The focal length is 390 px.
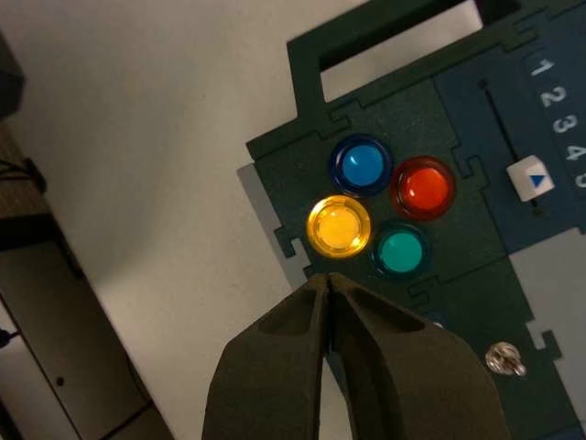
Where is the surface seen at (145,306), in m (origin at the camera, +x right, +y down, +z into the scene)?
(-0.117, 0.069, 0.312)

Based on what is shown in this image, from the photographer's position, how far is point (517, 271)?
0.644ft

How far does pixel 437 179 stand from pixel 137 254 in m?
0.231

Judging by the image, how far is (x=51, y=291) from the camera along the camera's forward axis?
46.8 centimetres

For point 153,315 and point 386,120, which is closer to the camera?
point 386,120

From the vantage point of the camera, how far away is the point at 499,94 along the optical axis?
0.186 metres

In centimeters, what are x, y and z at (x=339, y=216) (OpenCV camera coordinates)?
(2.4, -0.2, 19.6)

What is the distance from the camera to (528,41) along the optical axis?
183mm

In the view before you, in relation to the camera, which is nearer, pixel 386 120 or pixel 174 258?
pixel 386 120

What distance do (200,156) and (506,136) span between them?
20.3 cm

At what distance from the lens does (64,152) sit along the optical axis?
0.996 feet

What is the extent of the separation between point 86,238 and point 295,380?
0.290m

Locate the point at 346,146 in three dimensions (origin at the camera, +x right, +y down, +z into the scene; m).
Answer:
(0.027, -0.037, 0.192)

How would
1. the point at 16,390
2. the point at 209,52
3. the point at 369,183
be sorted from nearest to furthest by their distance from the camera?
the point at 369,183 → the point at 209,52 → the point at 16,390

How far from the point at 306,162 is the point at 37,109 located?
0.762 feet

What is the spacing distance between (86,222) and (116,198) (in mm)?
32

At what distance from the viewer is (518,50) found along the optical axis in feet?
0.602

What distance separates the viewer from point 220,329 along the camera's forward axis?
307mm

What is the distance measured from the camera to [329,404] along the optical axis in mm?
288

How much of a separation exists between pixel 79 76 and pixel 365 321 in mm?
299

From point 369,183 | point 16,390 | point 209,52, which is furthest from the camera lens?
point 16,390

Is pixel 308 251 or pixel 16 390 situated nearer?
pixel 308 251

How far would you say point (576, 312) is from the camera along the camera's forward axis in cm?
19.6
